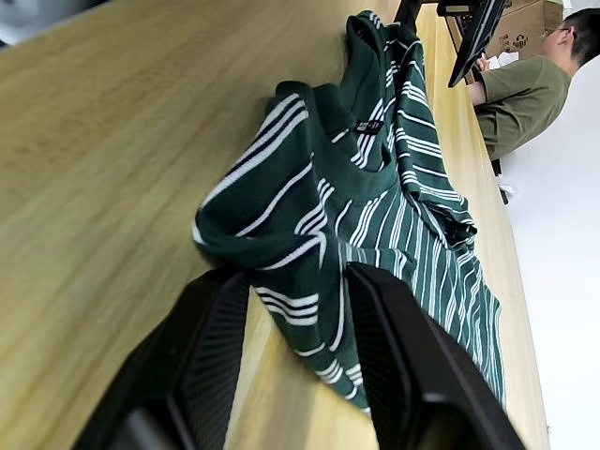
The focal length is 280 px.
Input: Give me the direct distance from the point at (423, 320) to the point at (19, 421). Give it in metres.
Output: 0.087 m
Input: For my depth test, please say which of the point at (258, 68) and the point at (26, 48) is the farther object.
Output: The point at (258, 68)
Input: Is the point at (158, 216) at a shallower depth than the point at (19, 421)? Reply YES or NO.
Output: NO
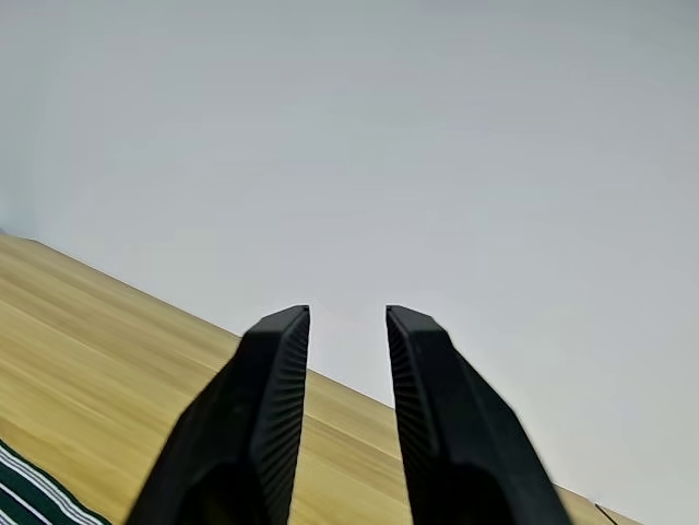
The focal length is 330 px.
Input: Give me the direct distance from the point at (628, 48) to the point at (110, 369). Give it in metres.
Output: 0.911 m
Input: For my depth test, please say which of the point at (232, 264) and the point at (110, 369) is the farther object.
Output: The point at (232, 264)
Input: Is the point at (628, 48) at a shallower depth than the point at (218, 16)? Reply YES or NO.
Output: YES
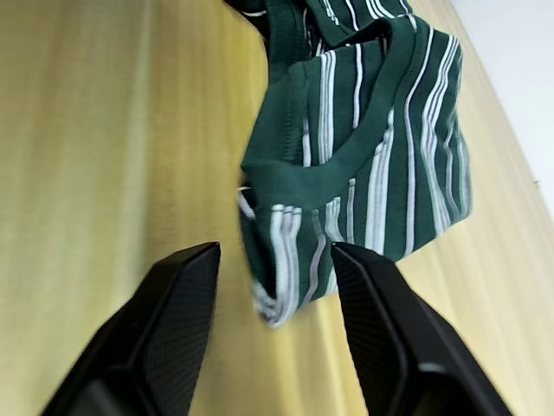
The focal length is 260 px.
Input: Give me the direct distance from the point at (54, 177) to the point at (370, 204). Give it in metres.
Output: 0.155 m
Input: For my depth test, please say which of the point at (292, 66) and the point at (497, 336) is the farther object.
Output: The point at (497, 336)
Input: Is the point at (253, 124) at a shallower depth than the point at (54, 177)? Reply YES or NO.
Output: NO
